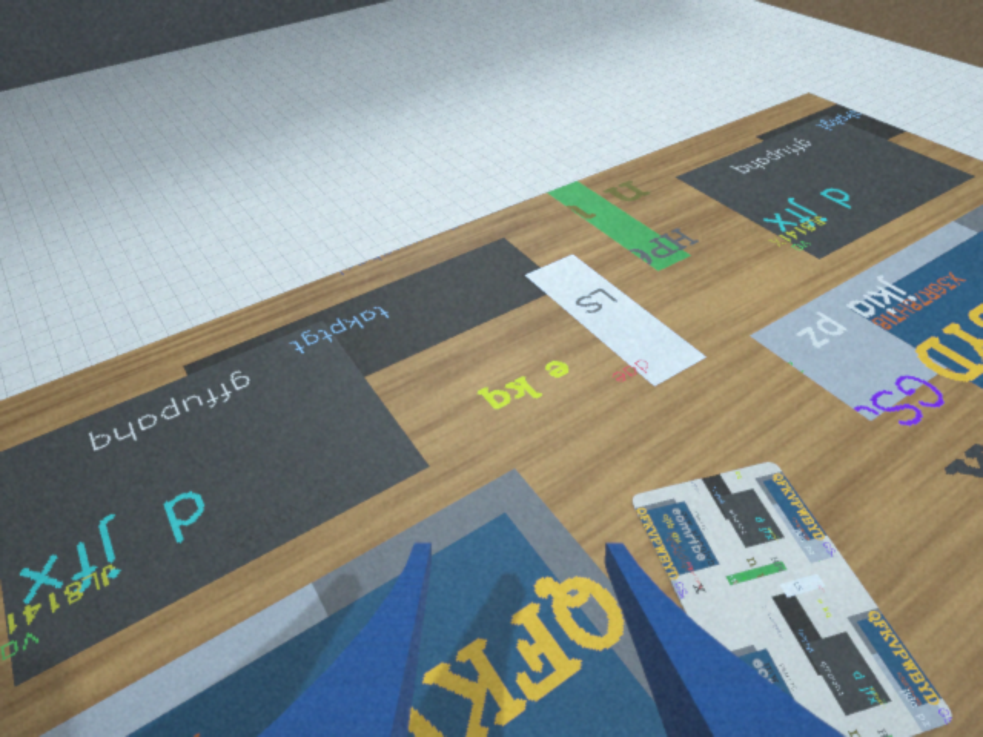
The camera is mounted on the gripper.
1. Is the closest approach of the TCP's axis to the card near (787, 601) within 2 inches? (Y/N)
N.
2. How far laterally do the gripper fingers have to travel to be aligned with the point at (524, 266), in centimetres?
right by 1.2
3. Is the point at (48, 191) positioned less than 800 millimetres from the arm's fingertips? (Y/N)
Y.
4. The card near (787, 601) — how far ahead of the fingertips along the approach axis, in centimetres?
2.7
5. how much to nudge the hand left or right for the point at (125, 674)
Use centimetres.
left by 10.9
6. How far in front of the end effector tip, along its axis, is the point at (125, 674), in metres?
0.019
